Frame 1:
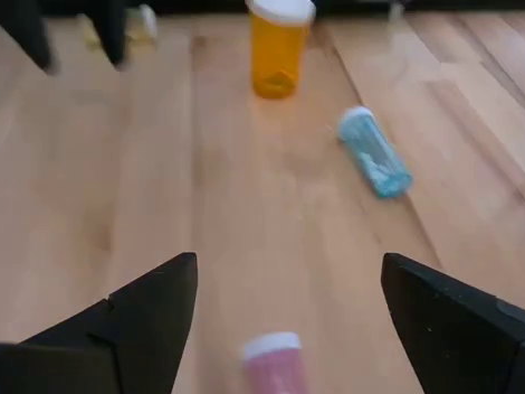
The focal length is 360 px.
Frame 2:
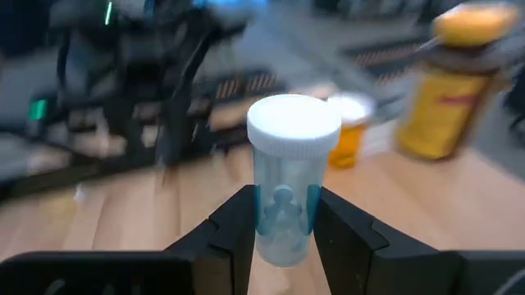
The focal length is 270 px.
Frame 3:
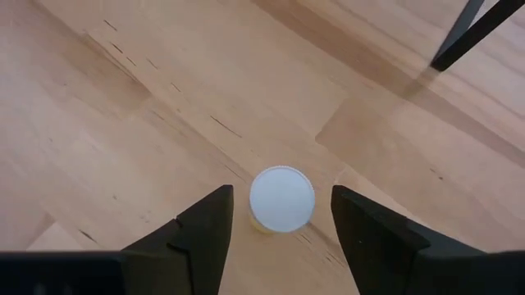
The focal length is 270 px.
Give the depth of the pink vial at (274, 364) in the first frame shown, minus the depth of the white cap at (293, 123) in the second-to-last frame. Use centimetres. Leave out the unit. 7.3
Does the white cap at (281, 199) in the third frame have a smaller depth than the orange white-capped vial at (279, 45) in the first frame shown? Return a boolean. True
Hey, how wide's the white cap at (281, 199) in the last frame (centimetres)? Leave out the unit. 2.4
